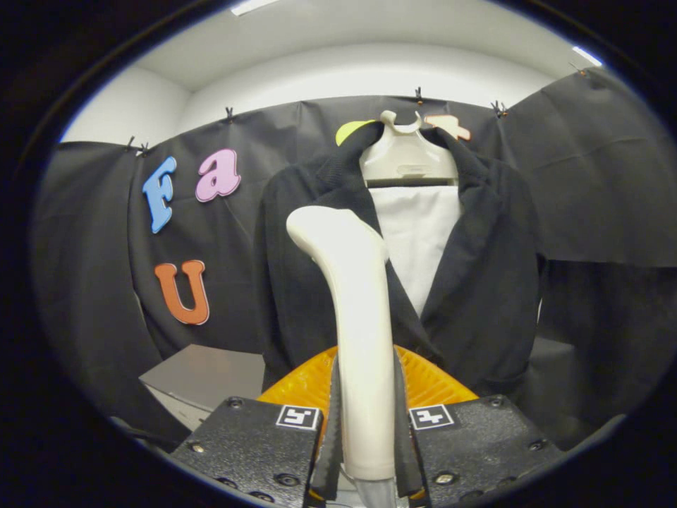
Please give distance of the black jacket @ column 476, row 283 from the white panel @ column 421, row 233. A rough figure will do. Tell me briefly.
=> Approximately 4 inches.
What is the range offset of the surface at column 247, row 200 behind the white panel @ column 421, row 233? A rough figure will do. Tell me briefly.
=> About 17 inches further away.
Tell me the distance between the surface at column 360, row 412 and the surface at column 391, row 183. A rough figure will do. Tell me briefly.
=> 11 inches
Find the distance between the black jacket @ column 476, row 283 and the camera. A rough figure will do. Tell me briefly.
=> Approximately 9 inches.
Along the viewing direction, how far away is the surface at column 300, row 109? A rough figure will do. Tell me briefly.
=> Roughly 26 inches.
